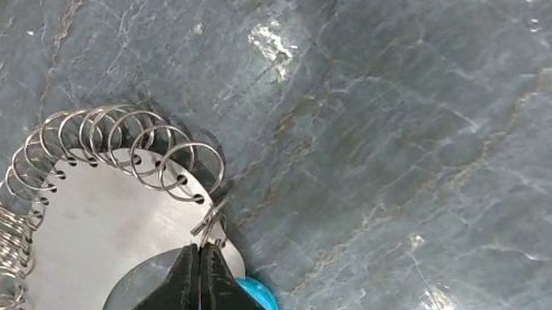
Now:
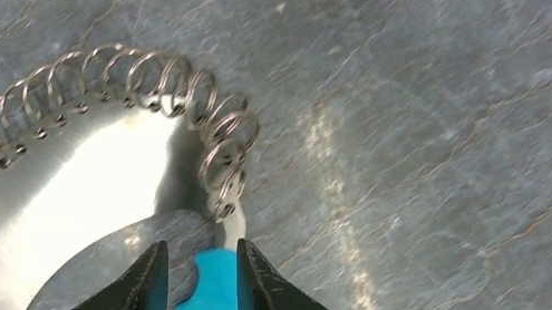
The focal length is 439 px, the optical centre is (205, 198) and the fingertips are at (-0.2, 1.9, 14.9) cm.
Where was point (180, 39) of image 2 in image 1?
[115, 95]
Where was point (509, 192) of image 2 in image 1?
out of view
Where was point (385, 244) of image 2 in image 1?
[410, 264]
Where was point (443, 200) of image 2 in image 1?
[483, 208]
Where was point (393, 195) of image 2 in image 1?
[406, 211]
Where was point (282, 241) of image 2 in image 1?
[287, 268]
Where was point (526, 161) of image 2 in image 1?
out of view
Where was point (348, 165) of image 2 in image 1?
[337, 187]
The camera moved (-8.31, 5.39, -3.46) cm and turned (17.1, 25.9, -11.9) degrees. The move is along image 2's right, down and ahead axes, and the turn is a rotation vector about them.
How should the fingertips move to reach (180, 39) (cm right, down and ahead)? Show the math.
Match in image 1: (115, 95)
Lens distortion: small
With the camera's turn undone = (115, 95) rotated by (-17.1, -25.9, 11.9) degrees = (-107, 179)
Shift in x = -107 - 180 = -287 px
Pixels from centre = -107 - 205 = -312 px
Depth = (focal length · move right - pixels from centre · move ahead) / shift = (439 · (-8.31) - (-312) · (-3.46)) / (-287) = (-3648.09 - 1079.52) / (-287) = -4727.61 / (-287) = 16.5 cm
Right of the camera = (x - centre x) · depth / focal length = (180 - 205) · 16.5 / 439 = -0.9 cm
Down from the camera = (y - centre y) · depth / focal length = (39 - 198) · 16.5 / 439 = -6.0 cm
Offset = (right, down, depth) - fingertips = (-0.9, -6.0, 16.5) - (-0.2, 1.9, 14.9) = (-0.7, -7.9, 1.6) cm
Between the fingers? no
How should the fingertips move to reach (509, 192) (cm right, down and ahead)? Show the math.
Match in image 1: out of view, so can't triangulate
Estimated depth ≈ 17.6 cm
Right of the camera = (x - centre x) · depth / focal length = (509 - 205) · 17.6 / 439 = 12.2 cm
Down from the camera = (y - centre y) · depth / focal length = (192 - 198) · 17.6 / 439 = -0.2 cm
Offset = (right, down, depth) - fingertips = (12.2, -0.2, 17.6) - (-0.2, 1.9, 14.9) = (12.4, -2.1, 2.7) cm
Between the fingers? no
